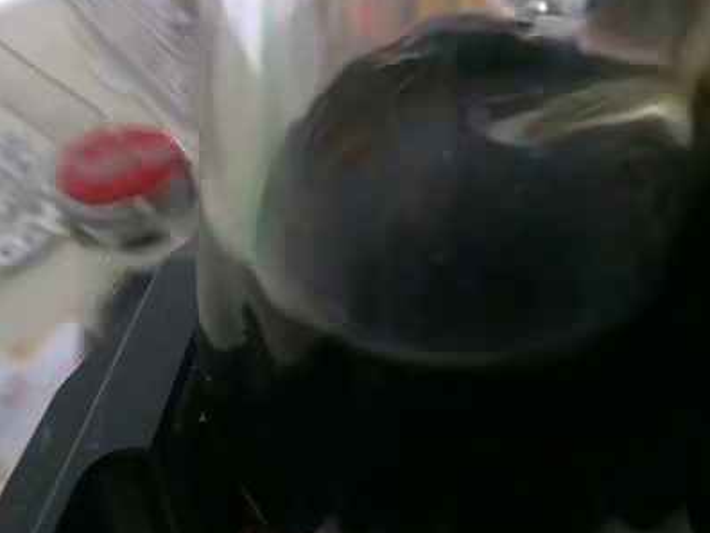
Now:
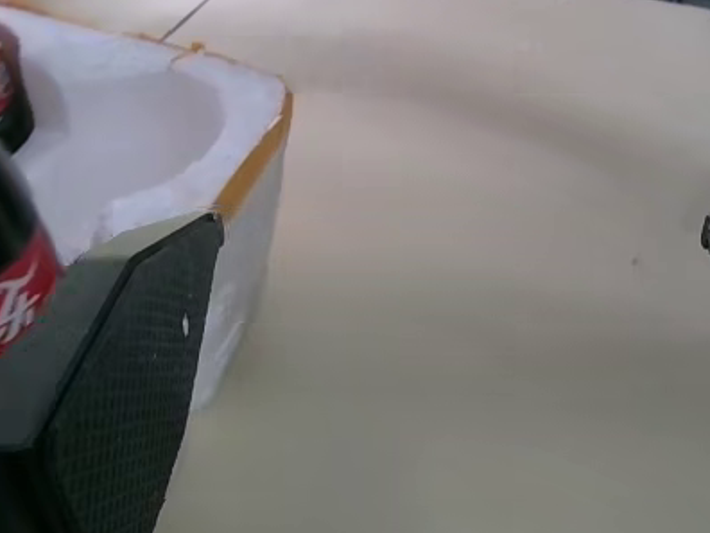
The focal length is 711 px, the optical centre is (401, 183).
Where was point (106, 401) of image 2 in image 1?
on the gripper
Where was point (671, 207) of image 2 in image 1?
out of view
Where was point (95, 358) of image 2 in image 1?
on the gripper
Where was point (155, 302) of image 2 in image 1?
on the gripper
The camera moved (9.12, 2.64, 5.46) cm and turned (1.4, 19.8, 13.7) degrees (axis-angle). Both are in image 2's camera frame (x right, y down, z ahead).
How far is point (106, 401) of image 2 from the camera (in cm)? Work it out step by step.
Match in image 1: it moves with the camera, so can't triangulate
Depth by eye ≈ 6.5 cm
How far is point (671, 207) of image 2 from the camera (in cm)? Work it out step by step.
Match in image 1: out of view, so can't triangulate
Depth by eye ≈ 38.4 cm
